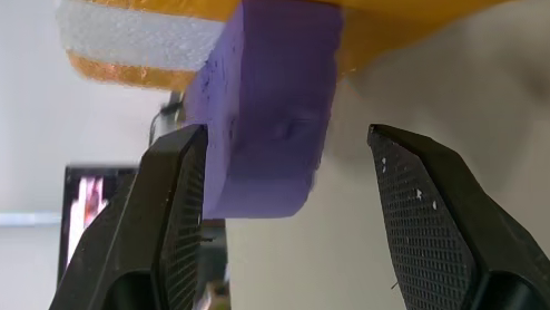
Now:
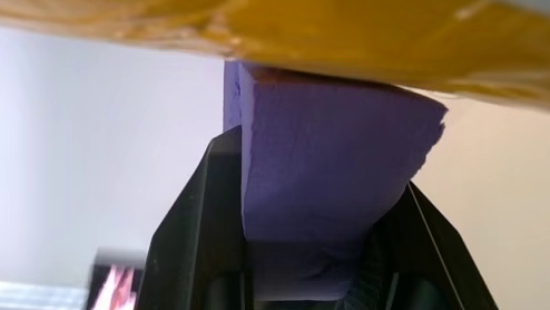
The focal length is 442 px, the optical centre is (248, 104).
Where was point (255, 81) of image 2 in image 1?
moved
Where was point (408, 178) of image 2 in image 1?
on the gripper
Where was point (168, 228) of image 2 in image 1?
on the gripper
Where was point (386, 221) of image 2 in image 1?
on the gripper
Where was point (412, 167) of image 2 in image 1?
on the gripper
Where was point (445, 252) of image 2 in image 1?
on the gripper
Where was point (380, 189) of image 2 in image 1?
on the gripper
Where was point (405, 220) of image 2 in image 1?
on the gripper
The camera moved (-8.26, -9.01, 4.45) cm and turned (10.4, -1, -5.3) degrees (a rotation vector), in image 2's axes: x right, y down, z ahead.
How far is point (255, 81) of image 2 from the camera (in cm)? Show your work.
Match in image 1: it moved, so can't triangulate
Depth by eye ~ 5.4 cm
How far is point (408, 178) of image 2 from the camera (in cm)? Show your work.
Match in image 1: it moves with the camera, so can't triangulate
Depth by eye ~ 6.3 cm
